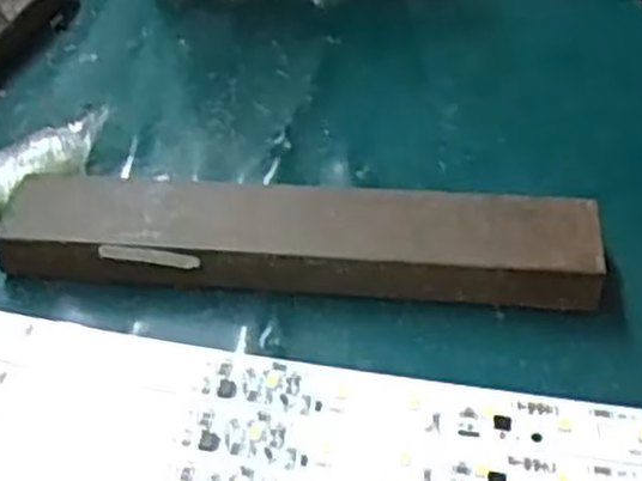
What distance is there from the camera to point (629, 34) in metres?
0.40

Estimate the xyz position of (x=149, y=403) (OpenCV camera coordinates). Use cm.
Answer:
(-4.8, 4.6, 25.5)

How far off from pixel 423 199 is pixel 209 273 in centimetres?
7.3

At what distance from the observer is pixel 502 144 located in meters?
0.34

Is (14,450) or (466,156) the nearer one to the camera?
(14,450)

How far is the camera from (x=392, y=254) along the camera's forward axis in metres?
0.28

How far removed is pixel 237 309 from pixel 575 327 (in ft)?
0.34

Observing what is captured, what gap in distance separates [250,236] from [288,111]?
3.53 inches

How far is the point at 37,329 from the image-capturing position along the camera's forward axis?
272mm

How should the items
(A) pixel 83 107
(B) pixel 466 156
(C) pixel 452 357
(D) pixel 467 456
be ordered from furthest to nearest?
(A) pixel 83 107, (B) pixel 466 156, (C) pixel 452 357, (D) pixel 467 456

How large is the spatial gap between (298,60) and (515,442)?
206 millimetres

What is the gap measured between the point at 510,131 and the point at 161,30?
168 mm

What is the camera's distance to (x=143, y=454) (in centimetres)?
24.2

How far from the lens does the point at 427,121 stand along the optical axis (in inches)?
13.95

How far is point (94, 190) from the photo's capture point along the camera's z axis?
0.31 metres

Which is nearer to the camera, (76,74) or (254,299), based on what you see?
(254,299)

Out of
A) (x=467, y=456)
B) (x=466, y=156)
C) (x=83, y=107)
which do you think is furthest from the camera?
(x=83, y=107)

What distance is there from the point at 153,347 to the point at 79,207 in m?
0.06

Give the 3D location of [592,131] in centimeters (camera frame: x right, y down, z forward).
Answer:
(10.3, -4.2, 34.7)

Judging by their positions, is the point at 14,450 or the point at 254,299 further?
the point at 254,299

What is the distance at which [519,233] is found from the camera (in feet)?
0.93

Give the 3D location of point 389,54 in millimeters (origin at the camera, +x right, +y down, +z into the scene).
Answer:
(30, -80, 391)

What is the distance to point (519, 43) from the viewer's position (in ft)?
1.28
